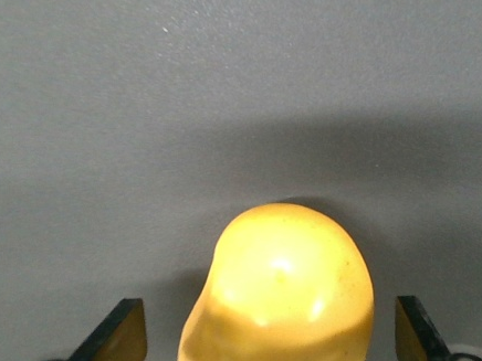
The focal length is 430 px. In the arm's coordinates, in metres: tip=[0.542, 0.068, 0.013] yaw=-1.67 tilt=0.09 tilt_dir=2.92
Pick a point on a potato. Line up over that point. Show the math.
Potato: pixel (279, 318)
Going straight down, the gripper lands at: (271, 325)
Error right in the image ≈ 0.005 m
Error up in the image ≈ 0.021 m
Image right, in the arm's axes = (cos(yaw), sin(yaw)) = (cos(-1.67), sin(-1.67)) = (-0.099, -0.995)
Image up, in the arm's axes = (-sin(yaw), cos(yaw)) = (0.995, -0.099)
Move = error right · image right + error up · image up = 0.005 · (-0.099, -0.995) + 0.021 · (0.995, -0.099) = (0.020, -0.007) m
New position = tip + move = (0.542, 0.068) + (0.020, -0.007) = (0.562, 0.061) m
Length of the move = √(0.020² + (-0.007)²) = 0.021 m
Lined up before the move (within 0.02 m)? 0.021 ≥ 0.02, so no
